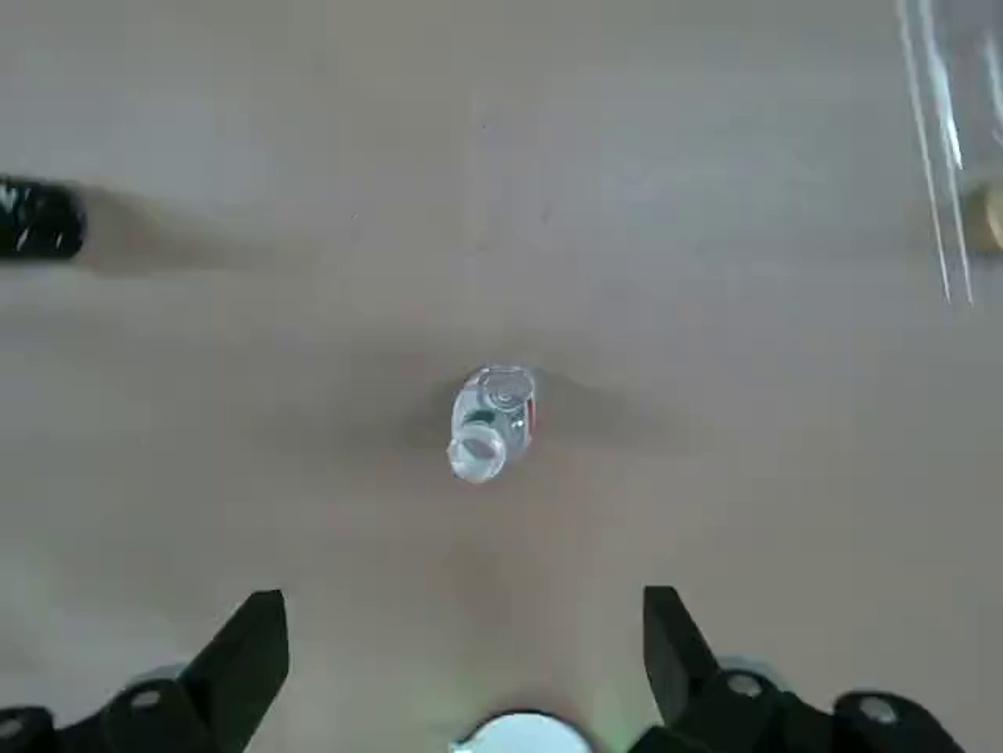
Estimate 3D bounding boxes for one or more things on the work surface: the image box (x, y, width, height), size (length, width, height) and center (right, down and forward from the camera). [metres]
clear plastic container: [447, 366, 89, 117]; [0.064, 0.059, 0.183]; [-0.007, 0.032, 0.534] m

